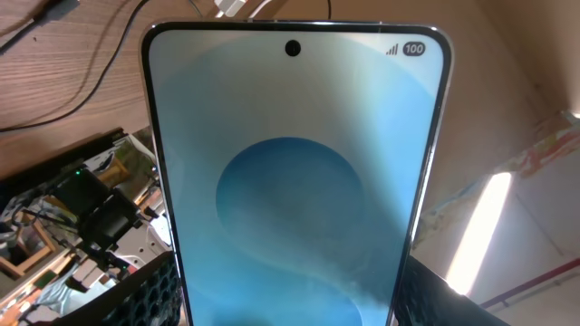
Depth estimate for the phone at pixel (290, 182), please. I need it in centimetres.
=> Estimated at 8.2 centimeters.
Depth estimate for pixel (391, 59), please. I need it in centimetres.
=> Estimated at 6.7 centimeters.
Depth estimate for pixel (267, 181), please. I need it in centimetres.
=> Estimated at 8.2 centimeters.
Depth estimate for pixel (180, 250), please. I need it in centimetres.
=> Estimated at 9.1 centimeters.
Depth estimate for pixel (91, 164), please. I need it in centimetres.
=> Estimated at 50.9 centimeters.
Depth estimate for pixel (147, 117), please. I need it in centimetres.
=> Estimated at 66.3 centimeters.
